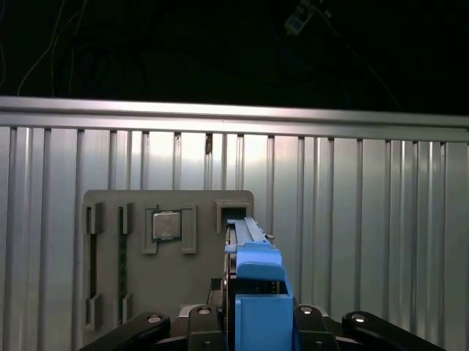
To grasp the processor chip, what opening width is needed? Report lengths in cm. Format: JSON

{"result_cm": 3.3}

nearer the camera? the disk or the grey holder tray
Format: JSON

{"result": "disk"}

